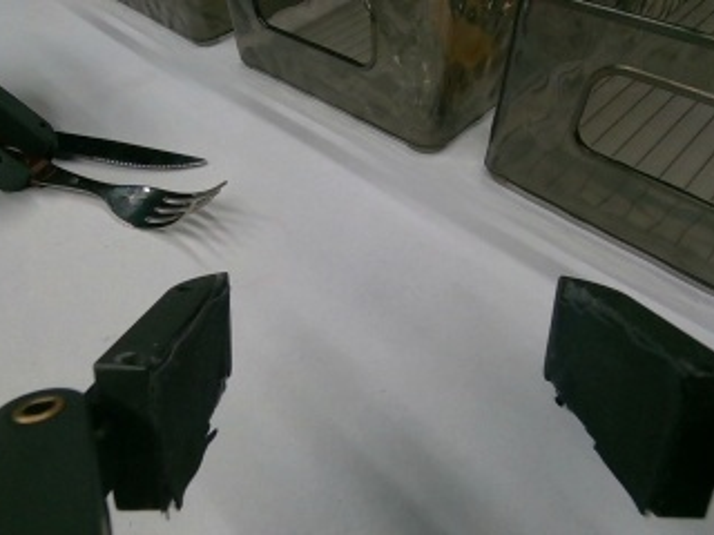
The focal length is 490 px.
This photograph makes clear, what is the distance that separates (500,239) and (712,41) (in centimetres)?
8.6

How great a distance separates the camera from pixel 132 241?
0.201 meters

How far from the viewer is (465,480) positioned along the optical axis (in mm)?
134

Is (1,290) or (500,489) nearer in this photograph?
(500,489)

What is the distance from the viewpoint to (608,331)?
0.269 ft

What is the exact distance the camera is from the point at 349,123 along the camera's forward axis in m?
0.242

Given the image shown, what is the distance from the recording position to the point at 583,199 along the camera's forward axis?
0.184 meters

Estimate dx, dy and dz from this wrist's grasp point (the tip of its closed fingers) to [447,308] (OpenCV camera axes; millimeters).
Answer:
(26, 8, 57)

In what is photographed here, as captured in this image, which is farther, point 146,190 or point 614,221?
point 146,190

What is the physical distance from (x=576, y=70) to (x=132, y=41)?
29.0cm

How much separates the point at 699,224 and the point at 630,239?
0.025 metres

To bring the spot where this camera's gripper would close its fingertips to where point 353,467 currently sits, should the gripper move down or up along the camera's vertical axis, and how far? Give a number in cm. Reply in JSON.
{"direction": "down", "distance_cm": 5.0}

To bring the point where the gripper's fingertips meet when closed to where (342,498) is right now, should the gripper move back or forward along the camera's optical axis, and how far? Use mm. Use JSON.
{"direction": "forward", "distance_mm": 20}

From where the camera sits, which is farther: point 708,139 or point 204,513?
point 708,139

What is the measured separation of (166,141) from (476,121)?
0.155 metres

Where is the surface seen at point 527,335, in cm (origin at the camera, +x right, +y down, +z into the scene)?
(5.6, 2.2, 16.1)

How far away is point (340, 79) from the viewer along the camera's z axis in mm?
233

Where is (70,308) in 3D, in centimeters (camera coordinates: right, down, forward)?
(-10.9, 1.6, 18.1)

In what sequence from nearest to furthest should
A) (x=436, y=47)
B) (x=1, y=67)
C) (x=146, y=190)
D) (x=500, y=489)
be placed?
(x=500, y=489) < (x=436, y=47) < (x=146, y=190) < (x=1, y=67)

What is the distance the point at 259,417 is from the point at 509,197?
0.131 m

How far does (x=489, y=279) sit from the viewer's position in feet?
0.579

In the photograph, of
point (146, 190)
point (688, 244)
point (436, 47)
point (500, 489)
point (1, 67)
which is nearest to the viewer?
point (500, 489)

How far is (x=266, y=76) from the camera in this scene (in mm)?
276

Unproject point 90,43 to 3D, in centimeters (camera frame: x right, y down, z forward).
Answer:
(-18.2, -15.4, 32.4)

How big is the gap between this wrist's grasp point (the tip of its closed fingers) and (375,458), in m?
0.055

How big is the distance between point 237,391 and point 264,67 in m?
0.194

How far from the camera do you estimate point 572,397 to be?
93 mm
